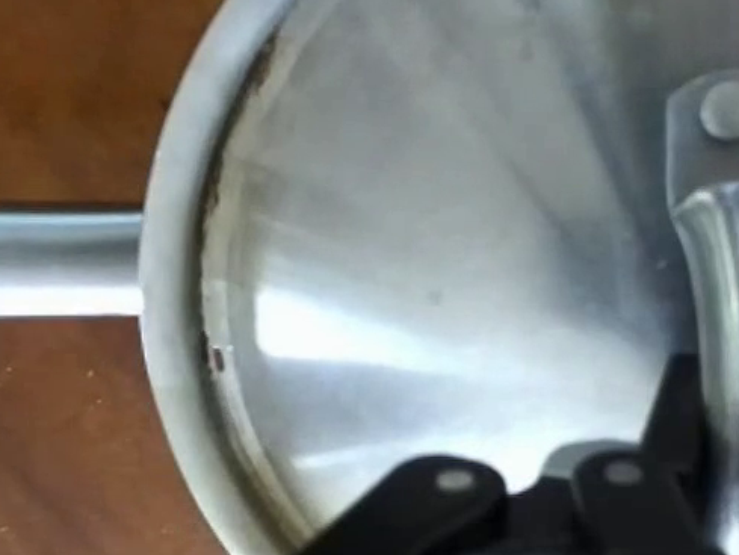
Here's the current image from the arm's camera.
Q: Does point (584, 354) lie farther from the camera than point (105, 239)? Return JSON.
A: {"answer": false}
Q: Does point (381, 40) lie farther from the camera than point (445, 460)? Return JSON.
A: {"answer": true}
Q: Does point (11, 17) lie farther from the camera than point (262, 167)? Return JSON.
A: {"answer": true}
